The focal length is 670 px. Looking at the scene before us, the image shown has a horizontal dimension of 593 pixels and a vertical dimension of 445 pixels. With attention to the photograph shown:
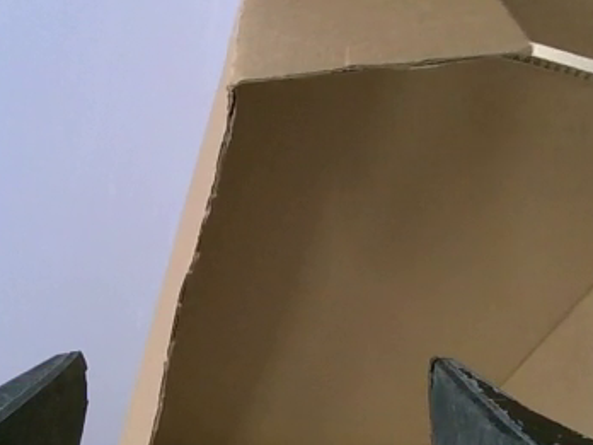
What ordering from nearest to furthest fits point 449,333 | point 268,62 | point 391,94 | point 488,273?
point 268,62 < point 391,94 < point 488,273 < point 449,333

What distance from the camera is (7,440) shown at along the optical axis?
4.05 inches

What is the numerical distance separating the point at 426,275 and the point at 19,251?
311 millimetres

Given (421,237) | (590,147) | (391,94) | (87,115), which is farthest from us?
(87,115)

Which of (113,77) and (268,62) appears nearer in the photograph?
(268,62)

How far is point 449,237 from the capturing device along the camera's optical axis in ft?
0.850

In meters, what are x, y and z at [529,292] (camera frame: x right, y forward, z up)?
(0.102, 0.290, -0.031)

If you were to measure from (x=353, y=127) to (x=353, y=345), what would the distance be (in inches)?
4.75

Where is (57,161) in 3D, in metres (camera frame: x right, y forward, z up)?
(-0.168, 0.468, 0.043)

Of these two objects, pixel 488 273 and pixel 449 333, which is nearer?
pixel 488 273

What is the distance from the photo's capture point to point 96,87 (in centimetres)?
47.7

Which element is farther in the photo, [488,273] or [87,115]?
[87,115]

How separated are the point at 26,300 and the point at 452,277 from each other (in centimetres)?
32.3

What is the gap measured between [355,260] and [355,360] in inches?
2.70

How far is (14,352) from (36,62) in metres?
0.203

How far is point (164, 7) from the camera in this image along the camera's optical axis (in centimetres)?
49.6

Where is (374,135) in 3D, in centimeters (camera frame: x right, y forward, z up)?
(2.5, 21.8, 2.8)

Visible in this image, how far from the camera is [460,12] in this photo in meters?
0.153

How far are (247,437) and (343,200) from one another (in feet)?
0.534

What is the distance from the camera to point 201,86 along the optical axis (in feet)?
1.704

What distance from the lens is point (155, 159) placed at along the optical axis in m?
0.507

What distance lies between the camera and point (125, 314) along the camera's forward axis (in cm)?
50.8

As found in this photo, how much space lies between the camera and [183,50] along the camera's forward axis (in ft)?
1.665
